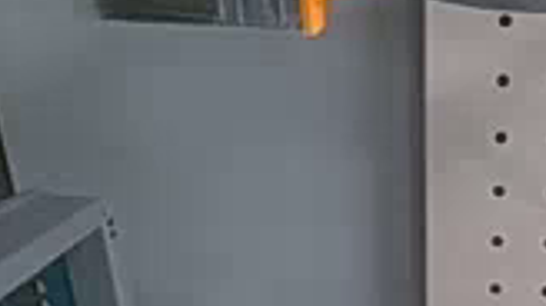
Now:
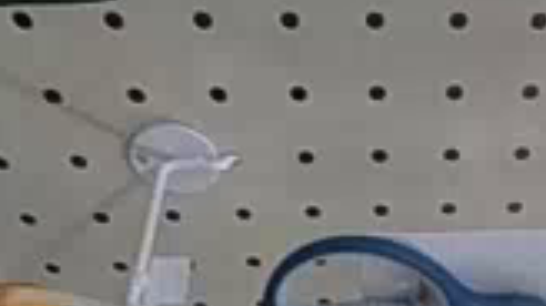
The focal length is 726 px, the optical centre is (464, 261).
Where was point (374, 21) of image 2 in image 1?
out of view
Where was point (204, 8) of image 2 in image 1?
out of view
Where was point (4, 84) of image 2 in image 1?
out of view
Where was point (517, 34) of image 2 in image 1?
out of view
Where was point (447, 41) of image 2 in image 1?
out of view
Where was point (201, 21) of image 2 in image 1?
out of view
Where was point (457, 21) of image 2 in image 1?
out of view
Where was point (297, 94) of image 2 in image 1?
out of view
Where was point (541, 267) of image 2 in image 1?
out of view
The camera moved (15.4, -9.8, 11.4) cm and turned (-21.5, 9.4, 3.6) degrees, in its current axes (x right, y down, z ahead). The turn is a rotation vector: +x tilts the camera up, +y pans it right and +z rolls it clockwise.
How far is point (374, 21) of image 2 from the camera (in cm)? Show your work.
Match in image 1: out of view, so can't triangulate
Estimated depth ≈ 24.9 cm
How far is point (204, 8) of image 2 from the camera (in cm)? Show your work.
Match in image 1: out of view, so can't triangulate
Estimated depth ≈ 23.9 cm
